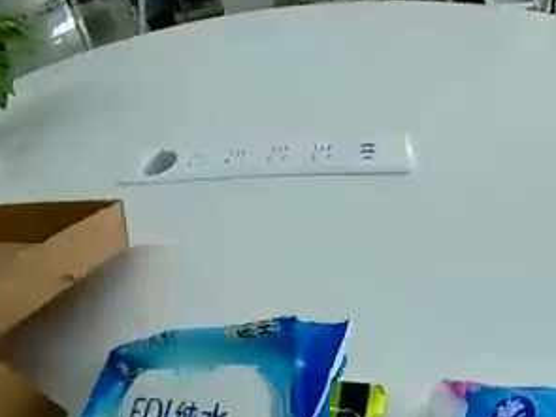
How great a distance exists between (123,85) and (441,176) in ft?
1.830

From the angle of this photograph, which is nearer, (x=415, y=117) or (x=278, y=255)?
(x=278, y=255)

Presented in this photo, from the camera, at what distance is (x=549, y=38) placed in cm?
54.4

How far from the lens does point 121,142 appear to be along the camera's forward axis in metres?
0.477

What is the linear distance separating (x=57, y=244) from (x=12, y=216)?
0.554 feet

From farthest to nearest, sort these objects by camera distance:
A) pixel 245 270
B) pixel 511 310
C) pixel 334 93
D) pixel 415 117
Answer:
pixel 334 93
pixel 415 117
pixel 245 270
pixel 511 310

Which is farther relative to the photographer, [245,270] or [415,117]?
[415,117]

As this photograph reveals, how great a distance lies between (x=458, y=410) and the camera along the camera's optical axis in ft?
0.461

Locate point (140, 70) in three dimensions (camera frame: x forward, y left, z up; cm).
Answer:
(68.4, 25.7, 26.1)

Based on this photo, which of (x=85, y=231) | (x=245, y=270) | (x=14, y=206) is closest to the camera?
(x=85, y=231)

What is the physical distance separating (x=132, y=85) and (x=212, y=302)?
499 mm

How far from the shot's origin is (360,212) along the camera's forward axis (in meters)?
0.303

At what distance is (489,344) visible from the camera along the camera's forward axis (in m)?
0.202

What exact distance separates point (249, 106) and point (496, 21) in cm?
52.0

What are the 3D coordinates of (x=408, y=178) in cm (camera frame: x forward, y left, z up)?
(32.2, -10.9, 2.7)

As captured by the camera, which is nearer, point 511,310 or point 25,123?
point 511,310

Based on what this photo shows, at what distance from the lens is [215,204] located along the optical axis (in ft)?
1.128

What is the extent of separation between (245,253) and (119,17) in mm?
5362

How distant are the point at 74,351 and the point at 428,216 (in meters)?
0.286

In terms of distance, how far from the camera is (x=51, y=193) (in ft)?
1.412

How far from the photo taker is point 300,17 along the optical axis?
741 mm

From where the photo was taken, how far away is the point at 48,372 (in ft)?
0.803

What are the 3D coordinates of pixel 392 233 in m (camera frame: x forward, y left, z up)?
(0.282, -0.084, -0.017)
